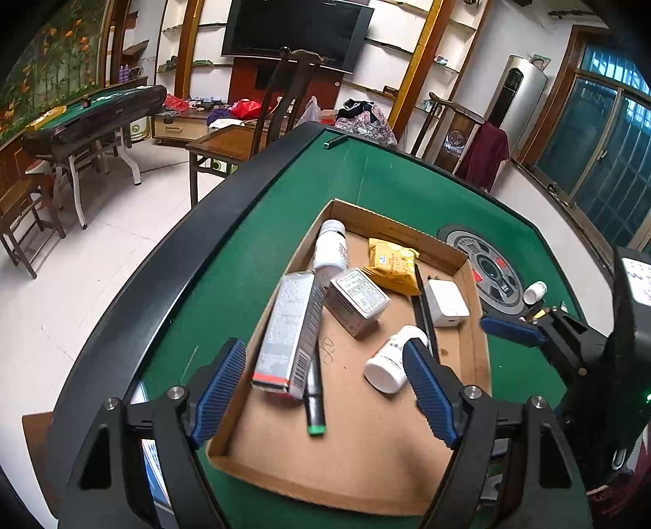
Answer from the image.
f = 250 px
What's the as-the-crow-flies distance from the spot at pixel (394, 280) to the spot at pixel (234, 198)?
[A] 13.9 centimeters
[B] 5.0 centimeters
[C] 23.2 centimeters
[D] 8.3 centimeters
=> C
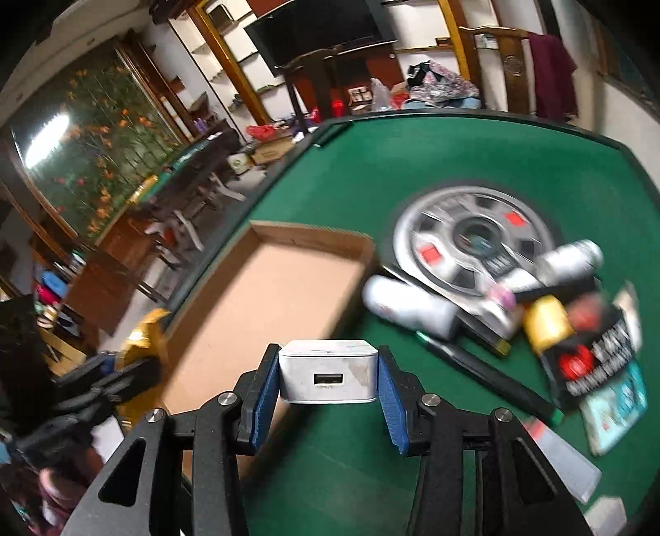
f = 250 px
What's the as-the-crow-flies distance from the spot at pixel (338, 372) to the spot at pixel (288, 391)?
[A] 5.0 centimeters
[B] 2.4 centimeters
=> B
